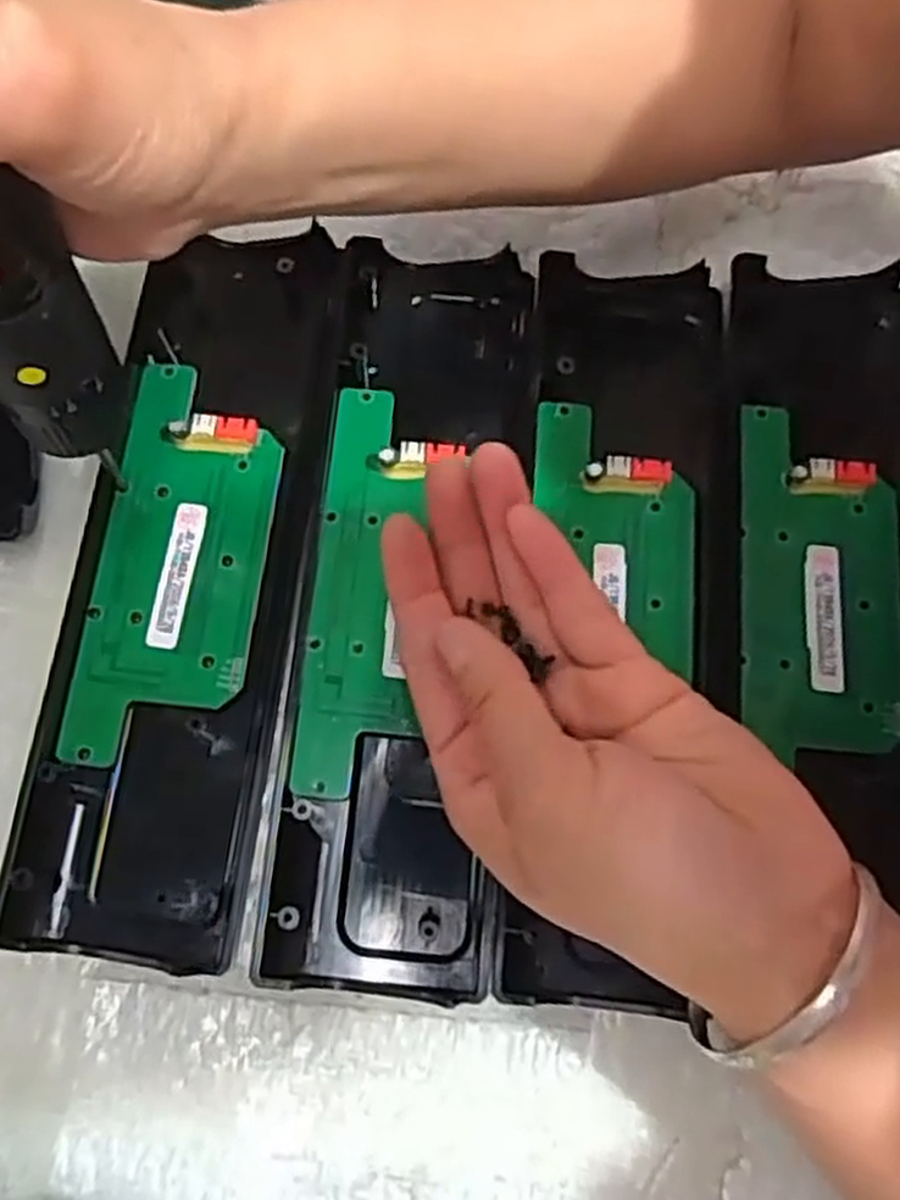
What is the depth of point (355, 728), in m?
0.303
